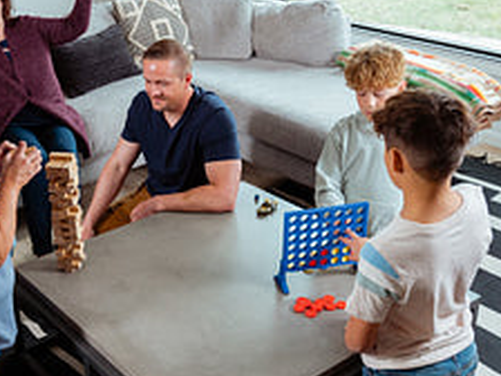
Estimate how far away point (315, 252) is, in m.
1.77
